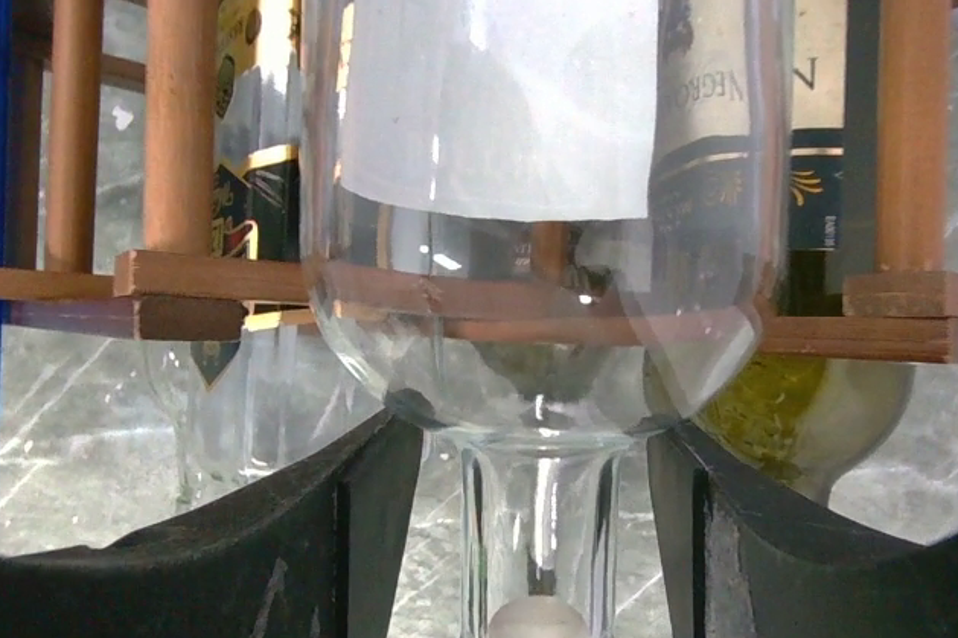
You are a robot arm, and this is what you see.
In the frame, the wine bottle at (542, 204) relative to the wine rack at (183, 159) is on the right.
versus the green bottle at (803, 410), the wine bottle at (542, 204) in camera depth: closer
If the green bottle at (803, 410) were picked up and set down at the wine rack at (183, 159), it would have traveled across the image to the left.
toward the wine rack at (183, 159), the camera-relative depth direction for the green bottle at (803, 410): closer
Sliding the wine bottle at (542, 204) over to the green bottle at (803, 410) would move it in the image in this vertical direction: down.
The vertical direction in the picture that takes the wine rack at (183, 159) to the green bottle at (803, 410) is down.
